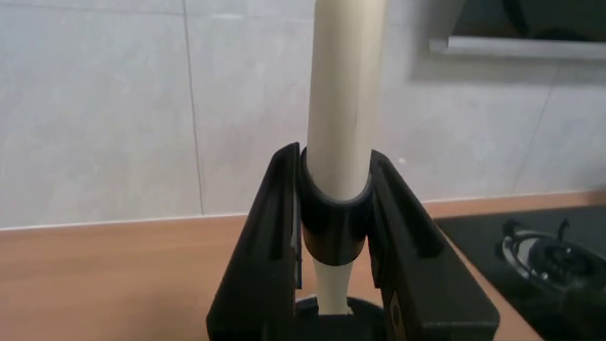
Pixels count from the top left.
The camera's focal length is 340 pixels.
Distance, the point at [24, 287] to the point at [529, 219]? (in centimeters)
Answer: 101.4 centimeters
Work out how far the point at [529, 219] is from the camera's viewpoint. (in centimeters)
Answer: 79.8 centimeters
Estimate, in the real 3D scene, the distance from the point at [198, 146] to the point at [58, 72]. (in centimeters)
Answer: 25.5 centimeters
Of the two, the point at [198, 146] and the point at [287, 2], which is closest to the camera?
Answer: the point at [287, 2]
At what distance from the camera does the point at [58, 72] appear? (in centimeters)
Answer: 55.0 centimeters
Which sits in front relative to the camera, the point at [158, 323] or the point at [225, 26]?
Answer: the point at [158, 323]
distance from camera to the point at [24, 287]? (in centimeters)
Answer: 48.4 centimeters
